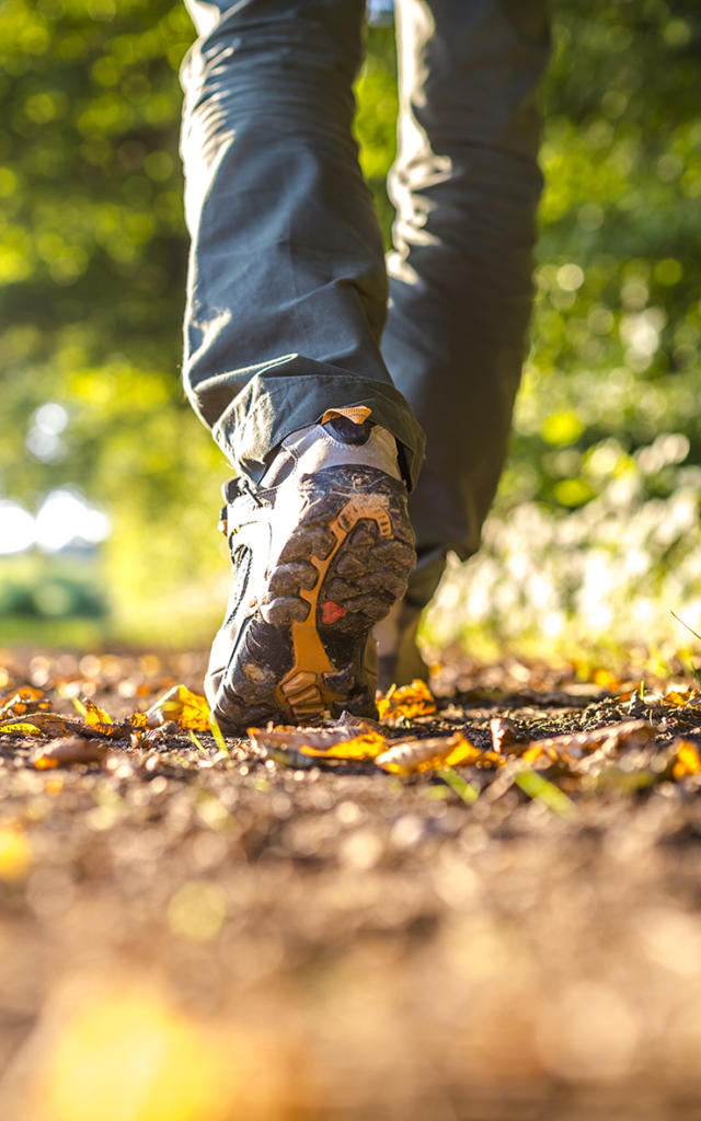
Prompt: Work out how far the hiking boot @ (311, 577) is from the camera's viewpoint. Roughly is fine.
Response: 38 in.

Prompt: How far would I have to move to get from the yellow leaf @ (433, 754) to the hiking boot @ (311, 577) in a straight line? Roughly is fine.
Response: 6 in.

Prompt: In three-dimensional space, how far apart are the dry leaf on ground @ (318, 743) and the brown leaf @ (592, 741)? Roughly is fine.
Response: 7 in.

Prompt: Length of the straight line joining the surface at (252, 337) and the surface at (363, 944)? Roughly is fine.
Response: 20 in.

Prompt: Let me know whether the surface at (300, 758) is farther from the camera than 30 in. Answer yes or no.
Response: Yes.

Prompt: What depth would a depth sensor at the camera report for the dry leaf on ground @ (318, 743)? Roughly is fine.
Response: 36 in.

